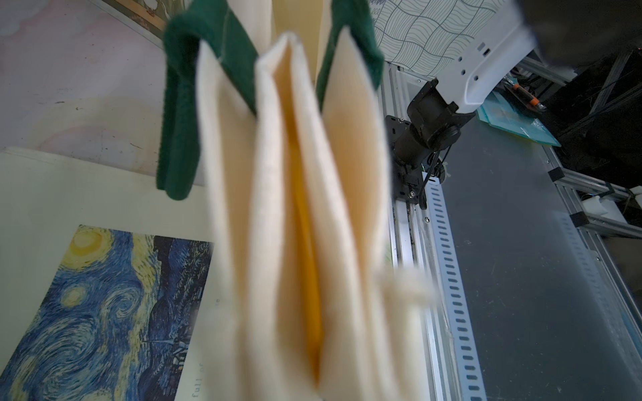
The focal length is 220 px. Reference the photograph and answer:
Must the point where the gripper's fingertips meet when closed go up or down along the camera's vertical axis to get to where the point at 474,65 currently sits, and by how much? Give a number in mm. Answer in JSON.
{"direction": "up", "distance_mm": 202}

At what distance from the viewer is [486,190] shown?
1.652 ft

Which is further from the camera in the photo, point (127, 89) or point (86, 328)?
point (127, 89)

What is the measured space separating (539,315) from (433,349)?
0.781 feet

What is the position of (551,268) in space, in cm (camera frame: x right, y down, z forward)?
(47.7, 14.0, 45.7)

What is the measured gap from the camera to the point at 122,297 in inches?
9.41

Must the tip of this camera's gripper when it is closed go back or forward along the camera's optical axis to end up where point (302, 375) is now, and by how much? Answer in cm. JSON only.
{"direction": "back", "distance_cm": 3.3}

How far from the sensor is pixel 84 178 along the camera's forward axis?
10.48 inches

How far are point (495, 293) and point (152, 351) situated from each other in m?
0.500

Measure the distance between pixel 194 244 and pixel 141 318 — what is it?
0.083 m

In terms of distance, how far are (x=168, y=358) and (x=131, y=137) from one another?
0.274 metres

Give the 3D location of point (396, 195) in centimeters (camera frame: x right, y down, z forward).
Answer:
(14.6, 0.2, 41.5)

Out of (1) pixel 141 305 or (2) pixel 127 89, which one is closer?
(1) pixel 141 305

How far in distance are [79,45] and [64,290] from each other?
0.364 meters

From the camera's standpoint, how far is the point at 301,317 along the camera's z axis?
2.47 inches

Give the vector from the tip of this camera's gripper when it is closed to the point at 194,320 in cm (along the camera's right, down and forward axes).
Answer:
(-13.0, 7.6, 14.6)

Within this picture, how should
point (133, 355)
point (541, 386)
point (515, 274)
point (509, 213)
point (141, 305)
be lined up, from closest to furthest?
point (133, 355), point (141, 305), point (541, 386), point (515, 274), point (509, 213)

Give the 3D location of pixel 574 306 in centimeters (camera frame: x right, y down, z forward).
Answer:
(49.2, 19.9, 43.0)

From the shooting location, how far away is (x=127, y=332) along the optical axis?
226 millimetres

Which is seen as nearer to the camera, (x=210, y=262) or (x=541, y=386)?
(x=210, y=262)

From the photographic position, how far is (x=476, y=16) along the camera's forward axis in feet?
1.727

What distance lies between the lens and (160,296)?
9.72 inches

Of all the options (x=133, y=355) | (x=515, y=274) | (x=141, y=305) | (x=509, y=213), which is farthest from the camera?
(x=509, y=213)

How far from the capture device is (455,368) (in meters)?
0.314

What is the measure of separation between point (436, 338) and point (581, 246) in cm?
48.5

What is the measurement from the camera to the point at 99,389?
0.202m

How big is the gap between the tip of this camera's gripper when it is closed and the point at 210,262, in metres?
0.217
